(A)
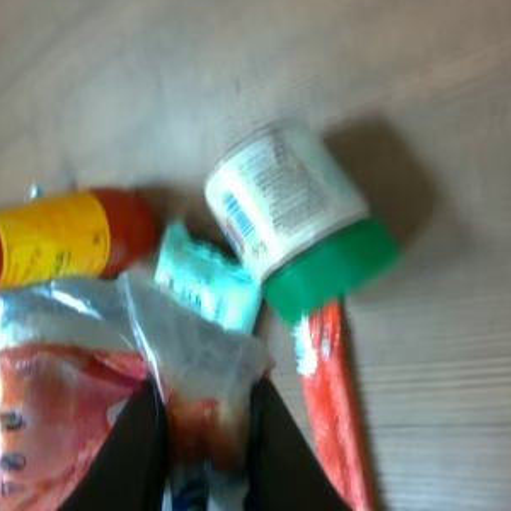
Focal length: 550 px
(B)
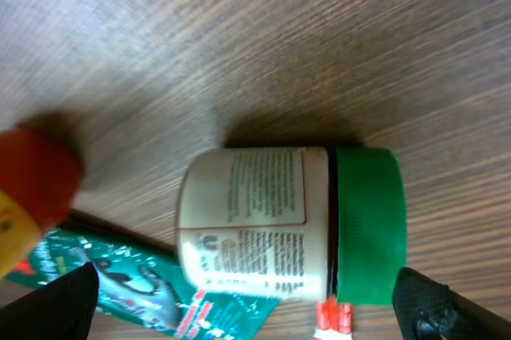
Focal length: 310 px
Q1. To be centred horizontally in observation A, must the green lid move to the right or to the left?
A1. Left.

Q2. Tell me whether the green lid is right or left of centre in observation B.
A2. Right.

